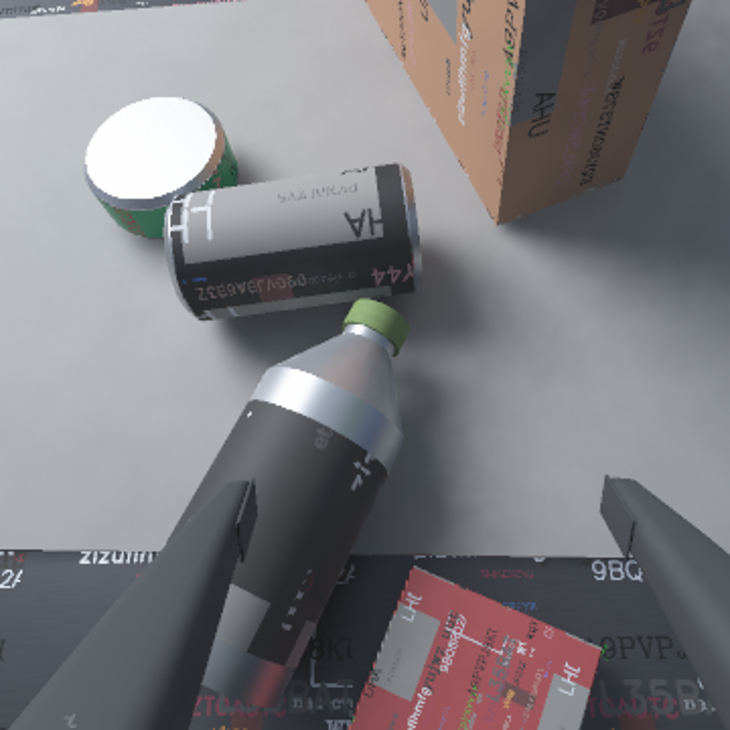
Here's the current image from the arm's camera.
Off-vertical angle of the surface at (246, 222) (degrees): 78
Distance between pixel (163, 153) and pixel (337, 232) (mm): 138
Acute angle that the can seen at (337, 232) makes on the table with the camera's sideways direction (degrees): 5
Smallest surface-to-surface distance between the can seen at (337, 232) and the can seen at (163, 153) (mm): 13
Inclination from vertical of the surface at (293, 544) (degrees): 55
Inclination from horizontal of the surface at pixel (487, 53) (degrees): 90
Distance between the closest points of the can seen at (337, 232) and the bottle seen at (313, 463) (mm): 10
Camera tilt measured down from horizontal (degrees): 65
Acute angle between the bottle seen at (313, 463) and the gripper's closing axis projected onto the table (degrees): 64
